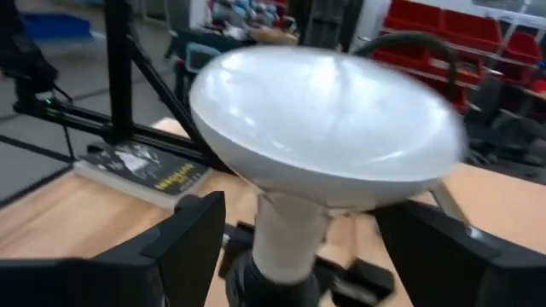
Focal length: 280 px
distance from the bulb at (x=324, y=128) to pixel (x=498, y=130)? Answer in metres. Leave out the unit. 3.93
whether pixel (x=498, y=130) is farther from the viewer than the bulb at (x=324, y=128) yes
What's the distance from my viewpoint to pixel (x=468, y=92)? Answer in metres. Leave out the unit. 2.73
